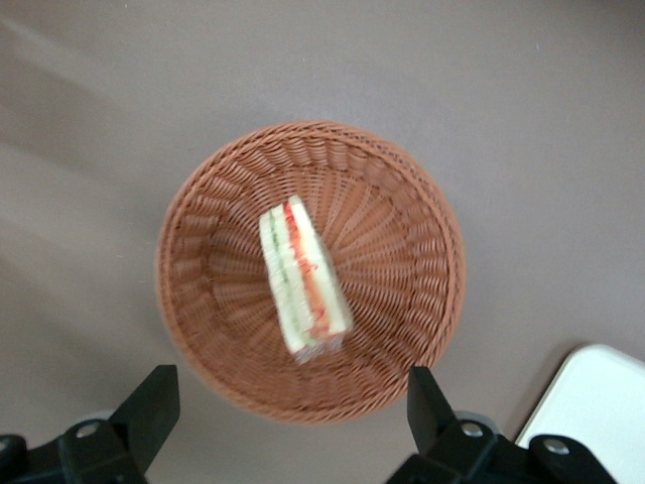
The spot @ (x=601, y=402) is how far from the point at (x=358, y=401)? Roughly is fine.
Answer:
about 28 centimetres
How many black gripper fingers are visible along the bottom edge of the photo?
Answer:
Two black gripper fingers are visible.
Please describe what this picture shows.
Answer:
The picture shows a wrapped sandwich in a round, reddish-brown woven basket on a grey surface, with two black gripper fingers at the bottom and part of a white object at the lower right.
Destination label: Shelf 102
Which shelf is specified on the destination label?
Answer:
Shelf 102
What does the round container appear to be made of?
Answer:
It appears to be made of woven wicker or a similar wicker-like material.
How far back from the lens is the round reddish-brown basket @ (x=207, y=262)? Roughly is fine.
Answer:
about 41 centimetres
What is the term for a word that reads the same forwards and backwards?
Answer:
Such a word is called a palindrome.
